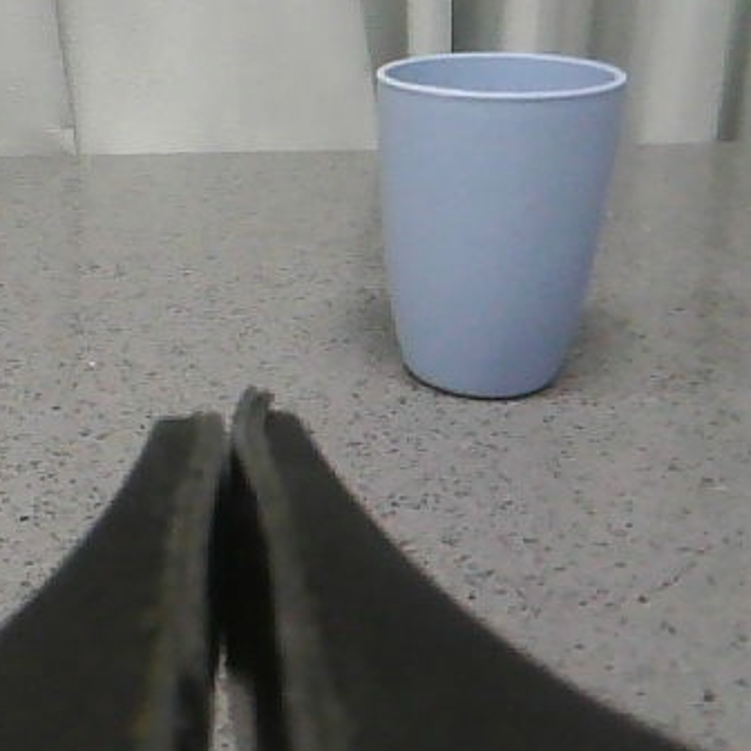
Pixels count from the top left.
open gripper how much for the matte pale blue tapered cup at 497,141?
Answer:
69 mm
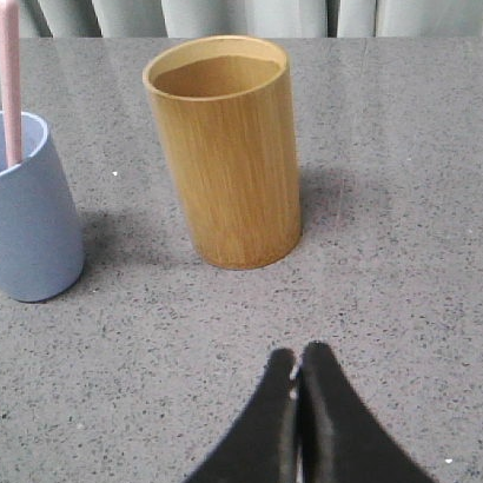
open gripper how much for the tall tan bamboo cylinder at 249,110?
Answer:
75 mm
